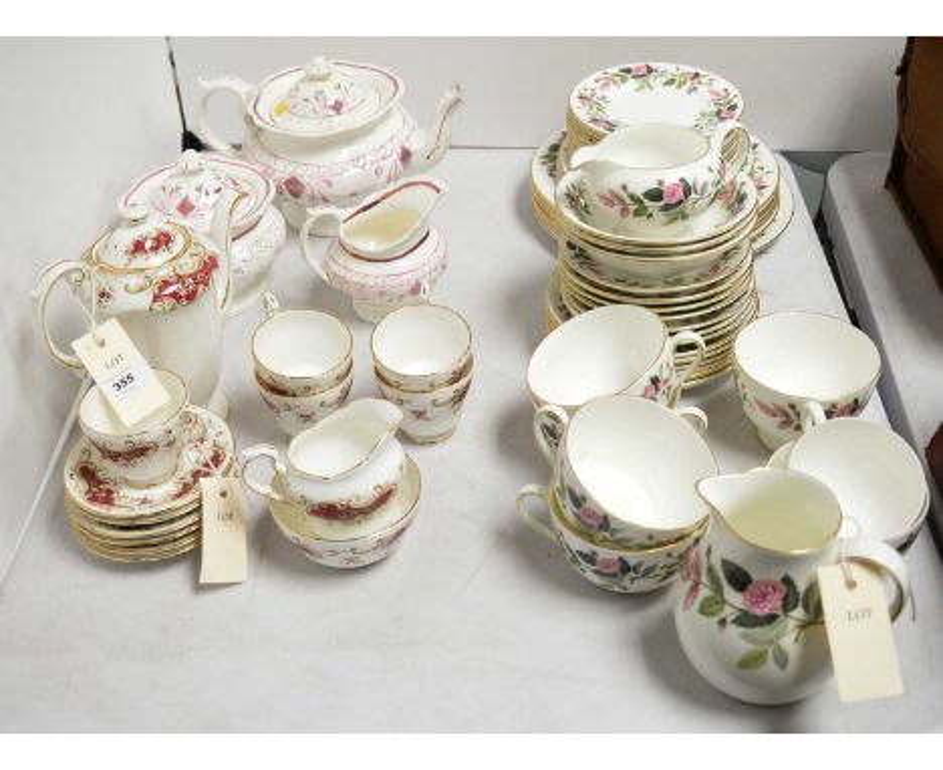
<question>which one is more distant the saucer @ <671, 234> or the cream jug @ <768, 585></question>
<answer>The saucer</answer>
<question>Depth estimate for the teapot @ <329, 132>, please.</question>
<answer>Roughly 1.53 m</answer>
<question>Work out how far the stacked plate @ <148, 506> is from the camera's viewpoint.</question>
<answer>Roughly 1.25 m</answer>
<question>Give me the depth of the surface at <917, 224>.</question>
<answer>Roughly 1.59 m</answer>
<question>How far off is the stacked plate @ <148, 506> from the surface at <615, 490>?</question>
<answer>Roughly 0.35 m</answer>
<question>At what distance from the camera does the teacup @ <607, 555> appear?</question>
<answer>Roughly 1.19 m</answer>
